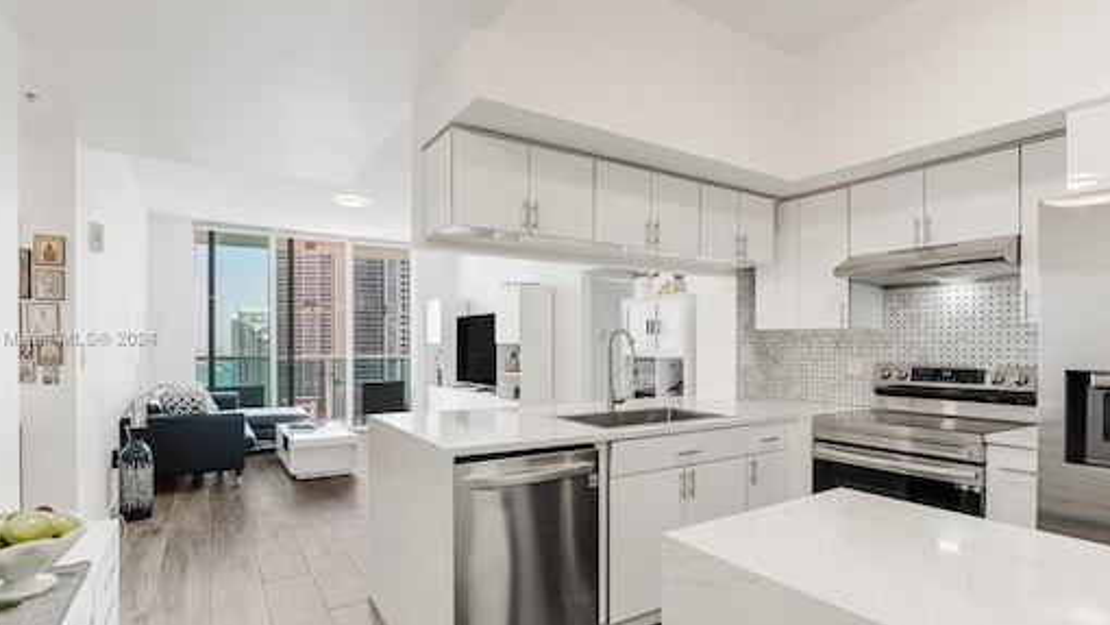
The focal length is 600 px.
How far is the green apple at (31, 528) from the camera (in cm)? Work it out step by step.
Endpoints: (1, 533), (55, 523)
Real span ≈ 11.6 cm
Span in the image = sqrt((55 - 1)^2 + (533 - 523)^2) = 55 px
Depth = focal length * real span / span in the image = 600 * 11.6 / 55 = 126.5 cm
